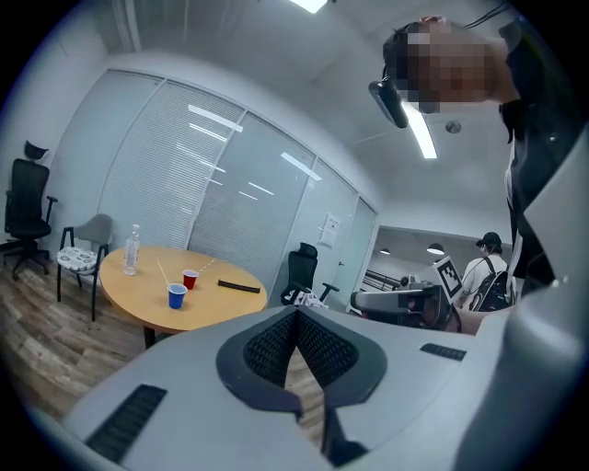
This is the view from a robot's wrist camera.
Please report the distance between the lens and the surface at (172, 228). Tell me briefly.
Around 111 centimetres.
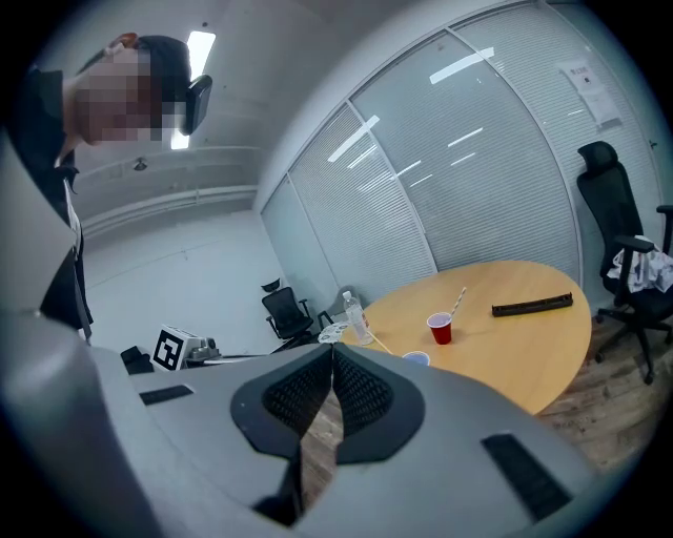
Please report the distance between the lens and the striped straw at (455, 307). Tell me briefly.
Around 37 centimetres.
